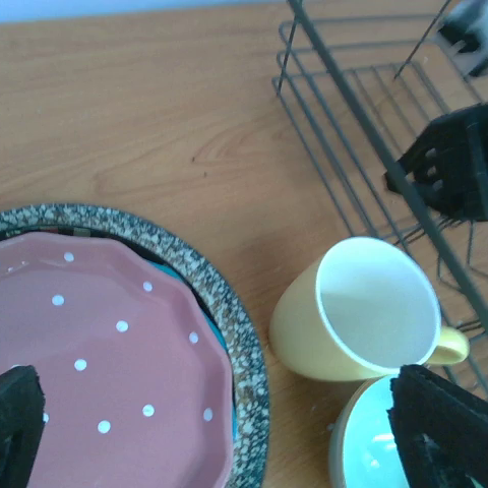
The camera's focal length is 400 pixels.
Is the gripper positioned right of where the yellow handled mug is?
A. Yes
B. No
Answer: B. No
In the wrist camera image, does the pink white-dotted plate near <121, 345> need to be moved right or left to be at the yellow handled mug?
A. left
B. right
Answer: B. right
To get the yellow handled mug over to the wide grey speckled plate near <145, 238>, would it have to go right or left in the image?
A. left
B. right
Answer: A. left
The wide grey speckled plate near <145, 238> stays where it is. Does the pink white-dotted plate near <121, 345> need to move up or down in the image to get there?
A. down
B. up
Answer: B. up
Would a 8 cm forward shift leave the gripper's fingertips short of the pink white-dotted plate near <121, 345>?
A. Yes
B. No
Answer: A. Yes
